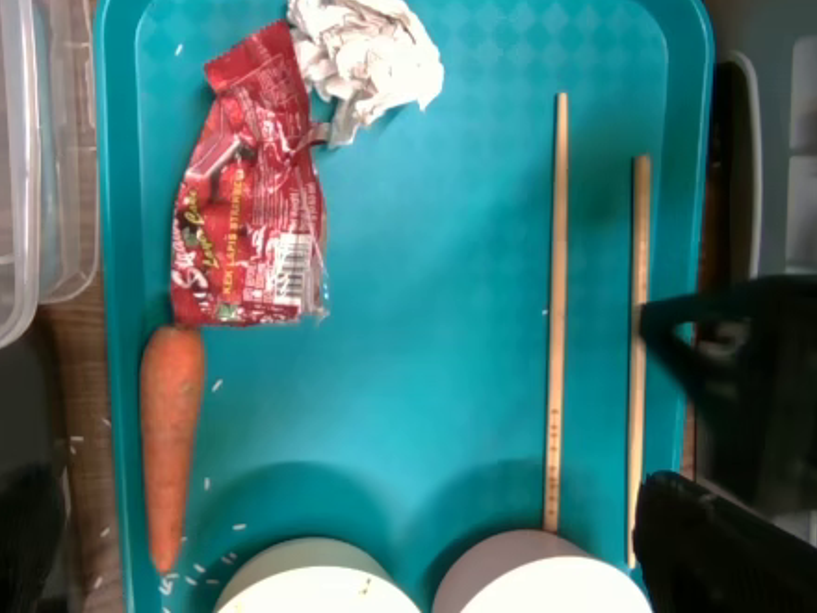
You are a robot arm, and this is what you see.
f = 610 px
[request] my fingertips and the carrot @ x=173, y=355, less than 4.4 inches apart?
[reply] nope
[request] How far are the fingers' ends from the snack wrapper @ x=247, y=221?
[reply] 7.8 inches
[request] Please check if the fingers are aligned to the tray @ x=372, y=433 within 2 inches.
[reply] nope
